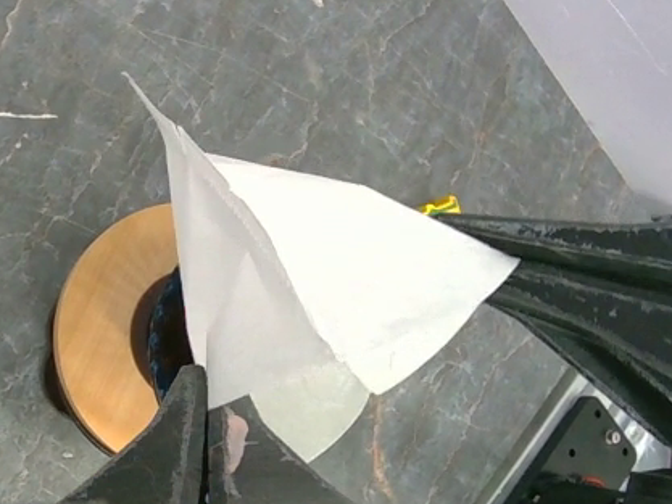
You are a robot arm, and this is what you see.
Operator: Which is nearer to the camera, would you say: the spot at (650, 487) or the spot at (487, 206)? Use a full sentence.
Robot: Between the spot at (650, 487) and the spot at (487, 206), the one that comes first in depth is the spot at (650, 487).
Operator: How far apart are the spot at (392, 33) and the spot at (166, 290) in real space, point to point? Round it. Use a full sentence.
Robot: As the crow flies, the spot at (392, 33) to the spot at (166, 290) is 0.30 m.
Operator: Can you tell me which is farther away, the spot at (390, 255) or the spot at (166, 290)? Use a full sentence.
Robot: Ranking the spot at (390, 255) and the spot at (166, 290) by depth, the farther comes out as the spot at (166, 290).
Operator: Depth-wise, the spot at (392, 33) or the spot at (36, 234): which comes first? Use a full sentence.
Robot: Out of the spot at (392, 33) and the spot at (36, 234), closest to the camera is the spot at (36, 234).
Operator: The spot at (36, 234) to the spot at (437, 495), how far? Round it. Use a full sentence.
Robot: The distance of the spot at (36, 234) from the spot at (437, 495) is about 0.31 m.
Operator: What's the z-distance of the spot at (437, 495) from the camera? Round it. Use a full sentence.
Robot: The camera depth at the spot at (437, 495) is 0.47 m.
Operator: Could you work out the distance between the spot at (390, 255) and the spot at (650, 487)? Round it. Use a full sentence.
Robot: Measured in 3D, the distance from the spot at (390, 255) to the spot at (650, 487) is 0.35 m.
